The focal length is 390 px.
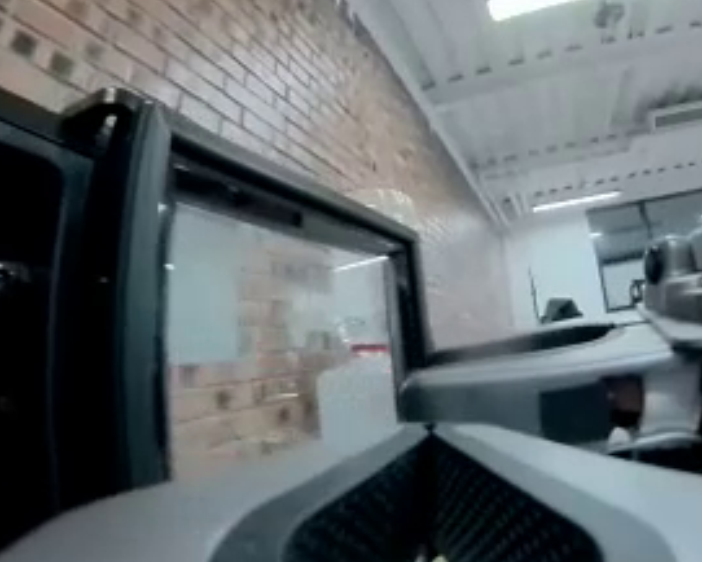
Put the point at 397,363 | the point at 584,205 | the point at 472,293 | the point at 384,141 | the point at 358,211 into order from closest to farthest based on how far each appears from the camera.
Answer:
the point at 358,211 < the point at 397,363 < the point at 384,141 < the point at 472,293 < the point at 584,205

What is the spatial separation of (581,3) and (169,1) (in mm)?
2542

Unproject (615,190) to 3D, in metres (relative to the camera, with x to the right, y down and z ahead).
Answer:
(2.815, -0.938, 3.532)

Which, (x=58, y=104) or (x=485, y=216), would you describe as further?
(x=485, y=216)

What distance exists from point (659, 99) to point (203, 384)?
168.85 inches

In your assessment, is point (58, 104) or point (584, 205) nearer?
point (58, 104)

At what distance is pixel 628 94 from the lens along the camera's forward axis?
274.1 cm

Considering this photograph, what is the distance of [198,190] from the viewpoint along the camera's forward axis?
26.1cm

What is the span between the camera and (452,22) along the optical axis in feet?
7.166

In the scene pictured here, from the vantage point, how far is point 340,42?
58.24 inches

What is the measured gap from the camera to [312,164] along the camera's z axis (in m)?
1.196

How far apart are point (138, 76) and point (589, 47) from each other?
306.2cm

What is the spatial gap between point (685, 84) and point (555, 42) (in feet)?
5.057

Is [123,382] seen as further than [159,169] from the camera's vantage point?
No

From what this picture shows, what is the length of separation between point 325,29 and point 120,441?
1.587 metres

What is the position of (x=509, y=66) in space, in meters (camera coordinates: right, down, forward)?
(1.194, -1.670, 2.592)

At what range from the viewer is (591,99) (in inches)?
112.99

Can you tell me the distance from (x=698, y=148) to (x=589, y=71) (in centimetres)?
201.6

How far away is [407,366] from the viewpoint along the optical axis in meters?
0.468

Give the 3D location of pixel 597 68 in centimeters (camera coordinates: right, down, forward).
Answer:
(182.0, -159.0, 231.4)

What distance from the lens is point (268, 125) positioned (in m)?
1.016

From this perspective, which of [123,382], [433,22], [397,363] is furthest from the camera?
[433,22]

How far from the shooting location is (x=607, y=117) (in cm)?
313.8
